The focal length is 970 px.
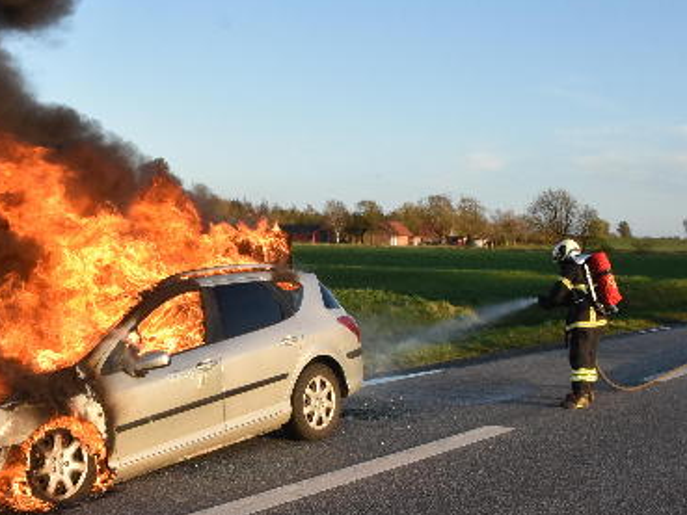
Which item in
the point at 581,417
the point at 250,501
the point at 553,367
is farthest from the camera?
the point at 553,367

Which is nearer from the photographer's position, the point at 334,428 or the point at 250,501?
the point at 250,501

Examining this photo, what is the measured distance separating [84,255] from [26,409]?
1643mm

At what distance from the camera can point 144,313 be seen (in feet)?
22.3

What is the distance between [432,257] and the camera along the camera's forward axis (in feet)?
258

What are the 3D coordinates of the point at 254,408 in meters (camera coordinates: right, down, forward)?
(-0.69, 1.17, 7.42)

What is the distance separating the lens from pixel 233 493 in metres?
6.40

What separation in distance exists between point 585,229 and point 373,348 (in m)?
56.3

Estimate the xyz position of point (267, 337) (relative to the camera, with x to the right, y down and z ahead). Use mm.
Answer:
(-607, 636, 7617)

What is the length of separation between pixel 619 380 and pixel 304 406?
5.41m

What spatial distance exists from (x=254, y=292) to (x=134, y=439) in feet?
5.72

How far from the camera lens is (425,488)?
6539mm

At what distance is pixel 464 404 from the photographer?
9919mm

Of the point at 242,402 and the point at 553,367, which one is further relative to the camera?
the point at 553,367

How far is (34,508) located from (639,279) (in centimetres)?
4133

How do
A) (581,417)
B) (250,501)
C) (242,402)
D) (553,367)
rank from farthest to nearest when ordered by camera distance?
(553,367) > (581,417) > (242,402) > (250,501)

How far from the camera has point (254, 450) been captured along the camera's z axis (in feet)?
25.4

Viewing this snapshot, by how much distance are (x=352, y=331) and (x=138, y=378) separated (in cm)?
255

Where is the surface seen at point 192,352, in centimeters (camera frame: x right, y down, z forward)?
(-110, 69, 696)

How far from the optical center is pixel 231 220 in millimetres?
8855

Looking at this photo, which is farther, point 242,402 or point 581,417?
point 581,417

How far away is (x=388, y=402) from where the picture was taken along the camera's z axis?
10.0m

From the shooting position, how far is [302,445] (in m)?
7.92
